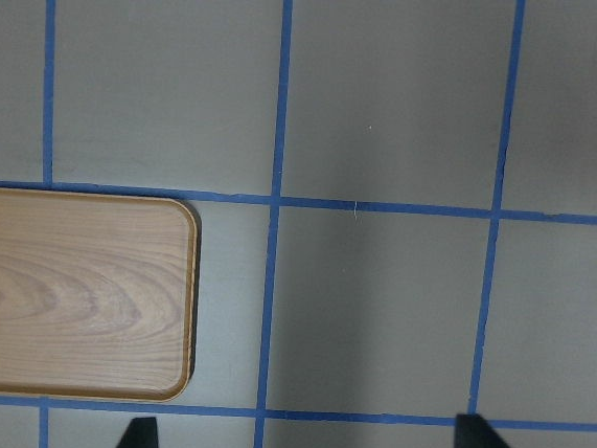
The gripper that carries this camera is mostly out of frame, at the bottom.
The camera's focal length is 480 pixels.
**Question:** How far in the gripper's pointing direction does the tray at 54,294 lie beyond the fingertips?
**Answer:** 0.362 metres from the fingertips.

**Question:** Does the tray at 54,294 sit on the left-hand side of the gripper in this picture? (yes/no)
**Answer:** Yes

